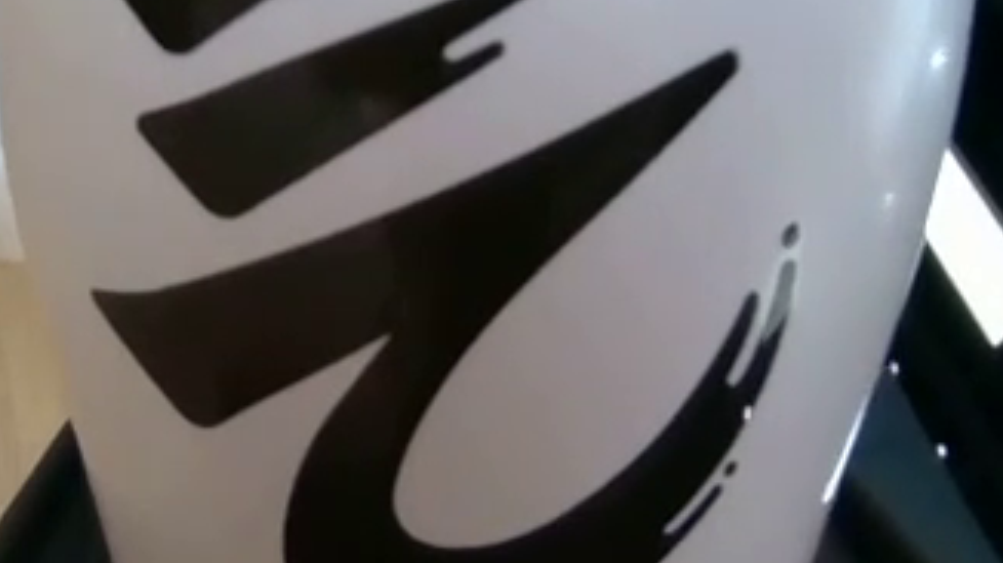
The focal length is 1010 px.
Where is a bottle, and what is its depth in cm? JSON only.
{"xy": [478, 118], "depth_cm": 5.2}
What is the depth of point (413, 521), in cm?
6.4
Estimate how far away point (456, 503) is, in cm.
6.3
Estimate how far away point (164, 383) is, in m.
0.065
